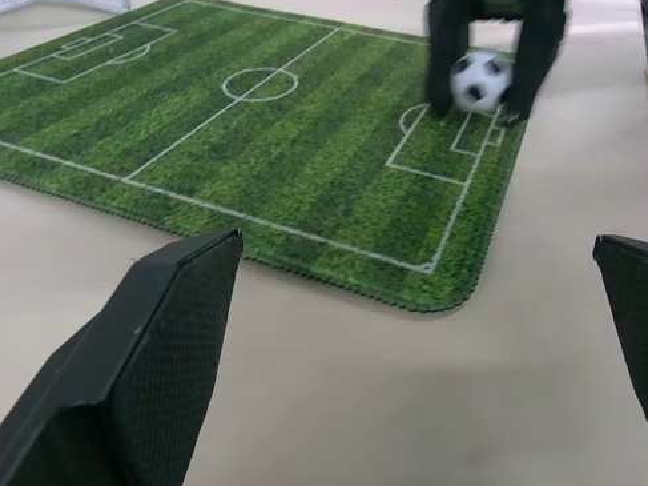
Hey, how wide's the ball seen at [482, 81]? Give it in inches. 0.9
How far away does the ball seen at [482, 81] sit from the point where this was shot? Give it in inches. 8.3
